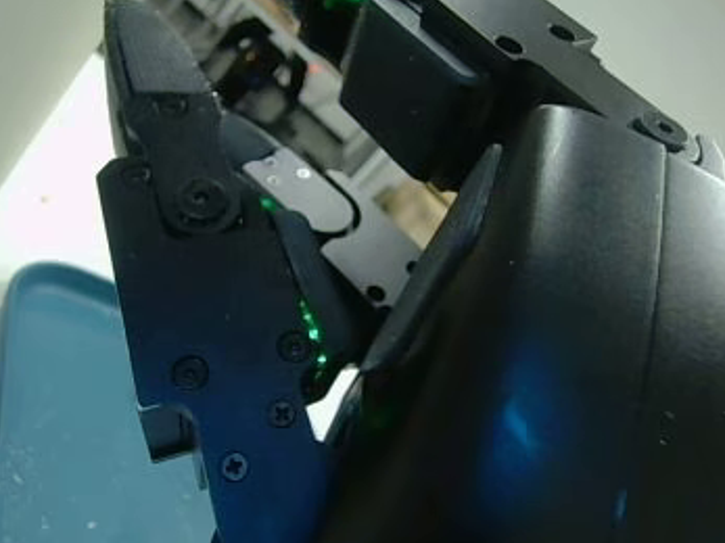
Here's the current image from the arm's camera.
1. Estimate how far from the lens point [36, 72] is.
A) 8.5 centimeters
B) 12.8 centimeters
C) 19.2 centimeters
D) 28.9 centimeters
C
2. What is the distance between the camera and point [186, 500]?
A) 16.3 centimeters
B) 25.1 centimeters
B
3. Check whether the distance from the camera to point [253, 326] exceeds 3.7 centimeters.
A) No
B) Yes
B
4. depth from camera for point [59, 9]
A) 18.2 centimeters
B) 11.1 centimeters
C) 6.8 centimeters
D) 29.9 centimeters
A
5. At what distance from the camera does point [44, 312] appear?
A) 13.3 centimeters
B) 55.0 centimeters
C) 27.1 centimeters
C
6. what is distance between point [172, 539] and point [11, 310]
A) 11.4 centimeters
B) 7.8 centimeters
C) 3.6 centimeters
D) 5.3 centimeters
A
